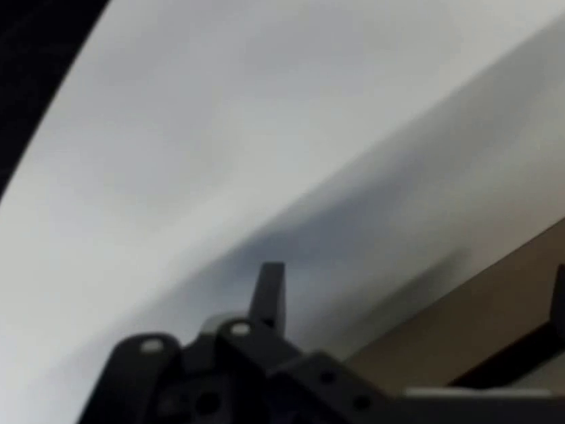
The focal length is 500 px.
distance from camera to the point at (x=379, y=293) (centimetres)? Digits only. 20.3
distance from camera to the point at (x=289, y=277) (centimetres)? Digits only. 19.0
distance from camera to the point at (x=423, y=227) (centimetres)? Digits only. 19.1
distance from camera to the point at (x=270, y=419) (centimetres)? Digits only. 9.7
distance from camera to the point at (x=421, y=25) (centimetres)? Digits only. 15.1
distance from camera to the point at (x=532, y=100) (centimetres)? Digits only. 17.3
